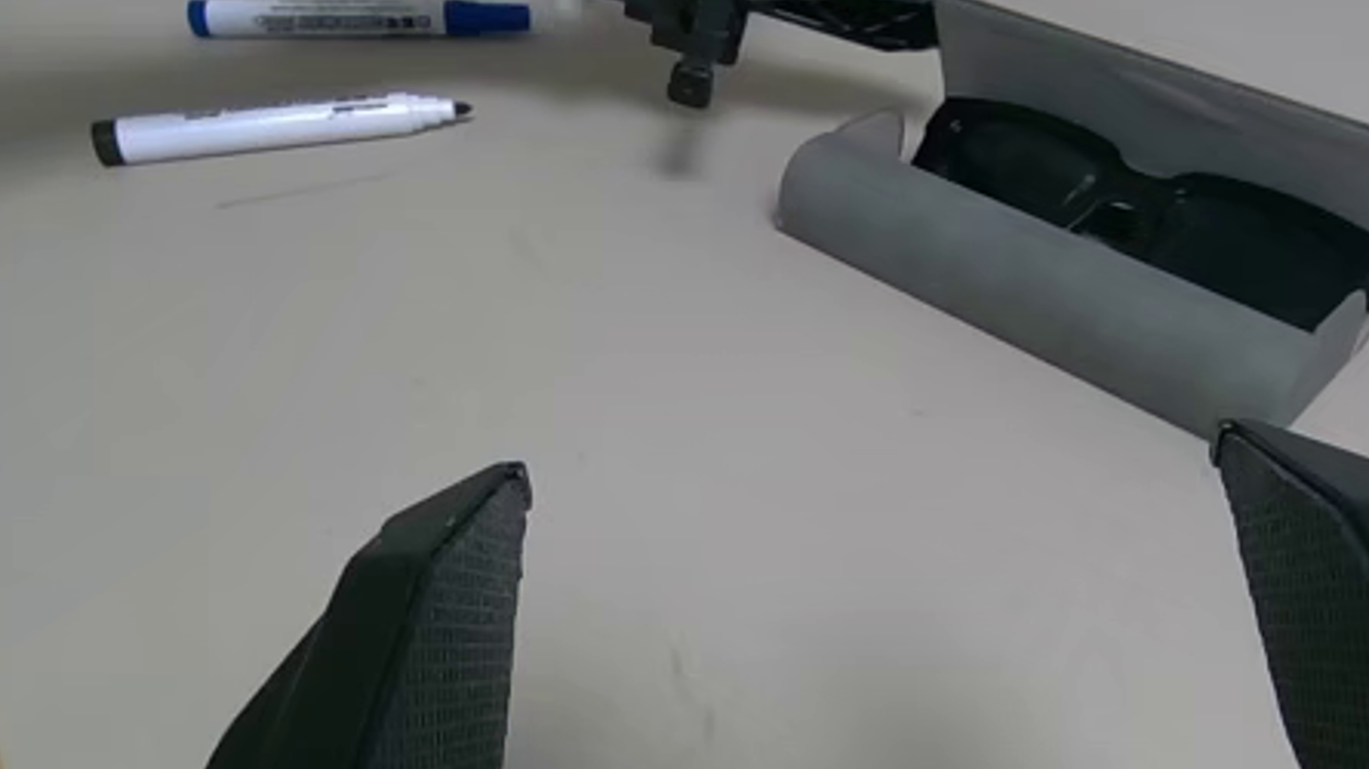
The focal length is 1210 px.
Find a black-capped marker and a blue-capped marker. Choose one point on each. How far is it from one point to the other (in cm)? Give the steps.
Black-capped marker: pixel (263, 130), depth ≈ 37.3 cm
Blue-capped marker: pixel (324, 16), depth ≈ 43.6 cm
Offset in the image plane ≈ 5.7 cm
Depth offset = 43.6 − 37.3 = 6.3 cm
Distance = √(offset in the image plane² + depth offset²) = √(5.7² + 6.3²) = 8.5 cm
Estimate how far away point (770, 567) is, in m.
0.259
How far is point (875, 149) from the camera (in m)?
0.356
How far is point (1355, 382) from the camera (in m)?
0.312
